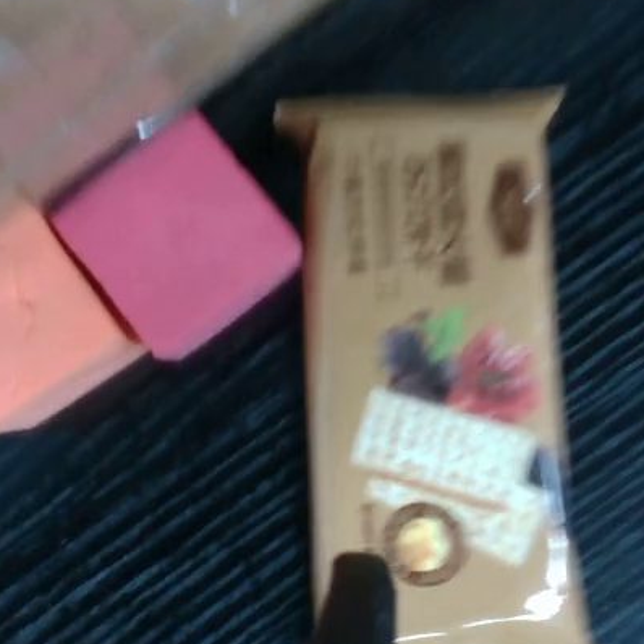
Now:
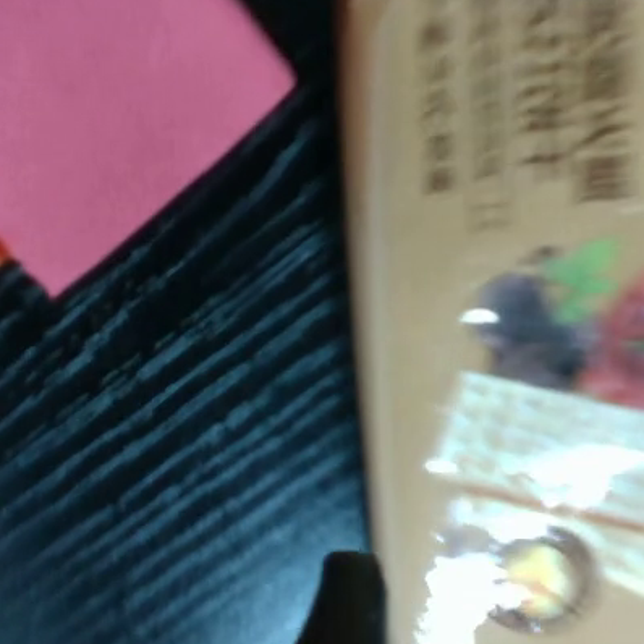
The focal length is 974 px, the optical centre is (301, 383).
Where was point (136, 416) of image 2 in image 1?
[193, 487]
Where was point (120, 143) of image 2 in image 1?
[201, 283]
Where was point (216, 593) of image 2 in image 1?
on the gripper
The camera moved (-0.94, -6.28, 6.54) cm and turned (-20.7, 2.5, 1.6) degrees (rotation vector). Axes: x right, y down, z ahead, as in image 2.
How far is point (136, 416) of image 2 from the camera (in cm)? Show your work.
In image 1: (193, 487)
Lens distortion: small
With the camera's turn undone = (193, 487) rotated by (20.7, -2.5, -1.6) degrees = (144, 133)
Disparity in y = 133 − 416 = -283 px
Pixels from centre = 133 − 383 = -250 px
Depth = (focal length × move down − pixels from centre × move ahead) / disparity = (974 × (-6.28) − (-250) × 6.54) / (-283) = (-6116.72 − (-1635)) / (-283) = -4481.72 / (-283) = 15.8 cm
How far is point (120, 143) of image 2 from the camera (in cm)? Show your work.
In image 1: (201, 283)
Lens distortion: small
With the camera's turn undone = (201, 283) rotated by (20.7, -2.5, -1.6) degrees = (135, -102)
Disparity in y = -102 − 143 = -245 px
Pixels from centre = -102 − 383 = -485 px
Depth = (focal length × move down − pixels from centre × move ahead) / disparity = (974 × (-6.28) − (-485) × 6.54) / (-245) = (-6116.72 − (-3171.9)) / (-245) = -2944.82 / (-245) = 12.0 cm
